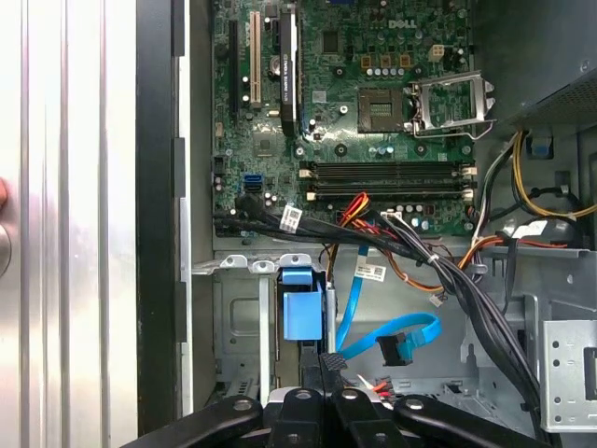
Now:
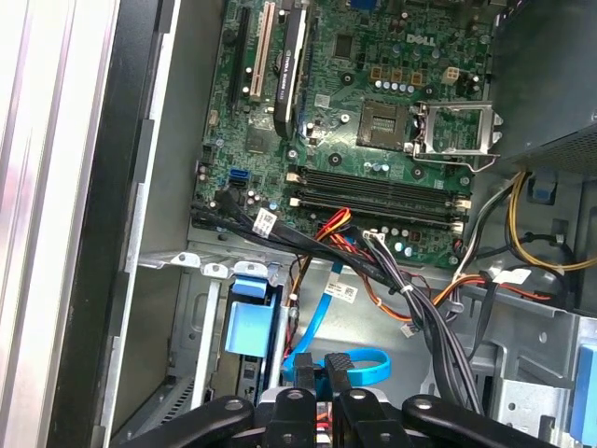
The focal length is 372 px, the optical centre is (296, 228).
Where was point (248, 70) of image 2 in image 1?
[245, 79]
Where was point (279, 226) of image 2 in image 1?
[305, 219]
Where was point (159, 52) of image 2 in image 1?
[178, 75]
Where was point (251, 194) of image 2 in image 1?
[268, 196]
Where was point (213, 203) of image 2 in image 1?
[233, 211]
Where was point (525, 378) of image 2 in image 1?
[562, 317]
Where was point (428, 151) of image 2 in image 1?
[427, 127]
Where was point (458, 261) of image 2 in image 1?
[473, 226]
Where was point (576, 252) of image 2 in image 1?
[582, 199]
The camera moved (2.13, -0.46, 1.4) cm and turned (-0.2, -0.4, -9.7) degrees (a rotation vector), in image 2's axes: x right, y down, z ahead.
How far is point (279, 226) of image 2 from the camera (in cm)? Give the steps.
In image 1: (305, 219)
Lens distortion: small
Corrected for the turn = (305, 219) rotated by (0.2, 0.4, 9.7) degrees = (309, 220)
Shift in x = 309 - 279 = 30 px
Pixels from centre = 309 - 296 = 13 px
Depth = (focal length * move right - pixels from centre * move ahead) / shift = (372 * 2.13 - 13 * 1.4) / 30 = (792.36 - 18.2) / 30 = 774.16 / 30 = 25.8 cm
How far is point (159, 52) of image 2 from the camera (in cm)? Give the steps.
In image 1: (178, 75)
Lens distortion: small
Corrected for the turn = (178, 75) rotated by (0.2, 0.4, 9.7) degrees = (208, 56)
Shift in x = 208 - 159 = 49 px
Pixels from centre = 208 - 296 = -88 px
Depth = (focal length * move right - pixels from centre * move ahead) / shift = (372 * 2.13 - (-88) * 1.4) / 49 = (792.36 - (-123.2)) / 49 = 915.56 / 49 = 18.7 cm
